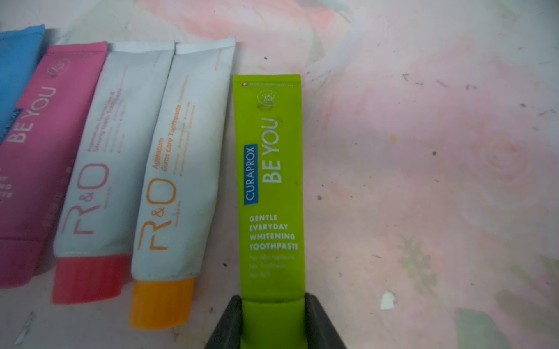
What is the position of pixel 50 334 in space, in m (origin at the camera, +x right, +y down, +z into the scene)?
(-0.123, 0.077, 0.107)

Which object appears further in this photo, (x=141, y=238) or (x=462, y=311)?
(x=462, y=311)

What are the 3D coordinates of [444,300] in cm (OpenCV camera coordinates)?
(11.0, 7.0, 12.6)

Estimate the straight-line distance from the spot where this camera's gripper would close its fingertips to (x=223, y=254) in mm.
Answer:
42

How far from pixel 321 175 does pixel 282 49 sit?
10.1 cm

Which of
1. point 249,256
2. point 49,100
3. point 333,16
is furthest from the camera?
point 333,16

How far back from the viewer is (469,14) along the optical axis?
0.587ft

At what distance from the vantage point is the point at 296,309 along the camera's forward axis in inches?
3.18

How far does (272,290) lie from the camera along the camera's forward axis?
8.1 cm

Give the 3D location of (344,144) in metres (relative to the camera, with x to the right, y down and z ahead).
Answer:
(0.051, -0.027, 0.143)

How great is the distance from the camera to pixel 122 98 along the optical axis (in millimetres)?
124

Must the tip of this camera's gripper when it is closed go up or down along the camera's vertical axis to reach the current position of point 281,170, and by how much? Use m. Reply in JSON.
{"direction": "up", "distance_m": 0.057}

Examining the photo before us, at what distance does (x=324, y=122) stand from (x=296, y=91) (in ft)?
0.152

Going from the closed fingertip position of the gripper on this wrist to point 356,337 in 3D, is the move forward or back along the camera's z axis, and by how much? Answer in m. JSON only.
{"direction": "forward", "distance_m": 0.022}

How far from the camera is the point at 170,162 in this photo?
0.111m

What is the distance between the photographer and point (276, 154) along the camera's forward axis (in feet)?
0.318

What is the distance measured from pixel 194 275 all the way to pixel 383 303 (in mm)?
115

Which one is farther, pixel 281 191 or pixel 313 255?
pixel 313 255

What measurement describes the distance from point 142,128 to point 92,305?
99 mm

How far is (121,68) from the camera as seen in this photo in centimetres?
13.5

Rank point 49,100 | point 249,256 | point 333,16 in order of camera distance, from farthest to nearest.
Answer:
1. point 333,16
2. point 49,100
3. point 249,256

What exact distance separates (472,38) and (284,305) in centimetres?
25.7

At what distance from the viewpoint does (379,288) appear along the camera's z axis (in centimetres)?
12.4

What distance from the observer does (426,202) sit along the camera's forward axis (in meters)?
0.138

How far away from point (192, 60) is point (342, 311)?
7.41 inches

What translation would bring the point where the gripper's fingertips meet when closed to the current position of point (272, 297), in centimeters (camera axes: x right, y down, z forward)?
(-0.1, -0.7, -1.5)

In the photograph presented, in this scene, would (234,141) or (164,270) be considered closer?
(164,270)
